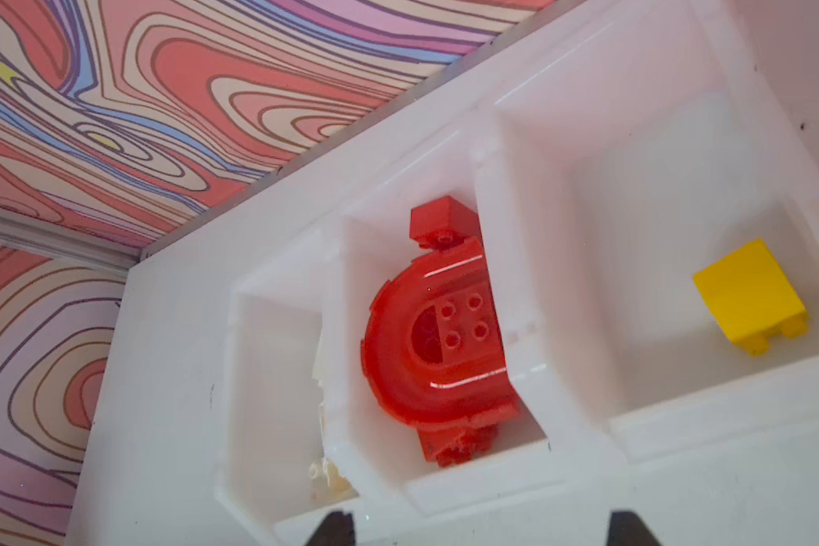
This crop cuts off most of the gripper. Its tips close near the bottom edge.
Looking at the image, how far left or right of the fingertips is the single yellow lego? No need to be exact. 0.12 metres right
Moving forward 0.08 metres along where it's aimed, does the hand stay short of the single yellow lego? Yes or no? Yes
